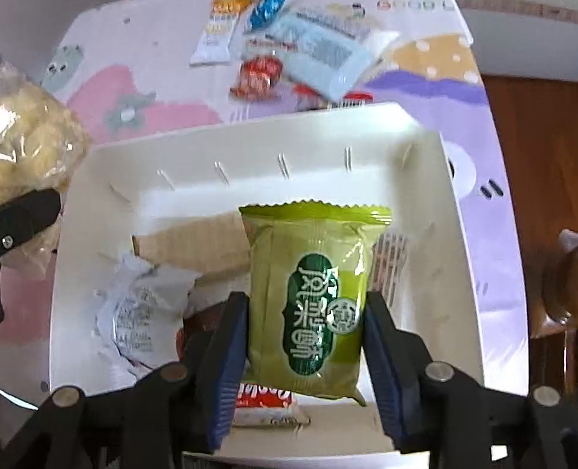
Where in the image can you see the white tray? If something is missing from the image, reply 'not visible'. (430, 177)
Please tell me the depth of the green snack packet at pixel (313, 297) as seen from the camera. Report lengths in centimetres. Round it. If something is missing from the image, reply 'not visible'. Roughly 11 centimetres.
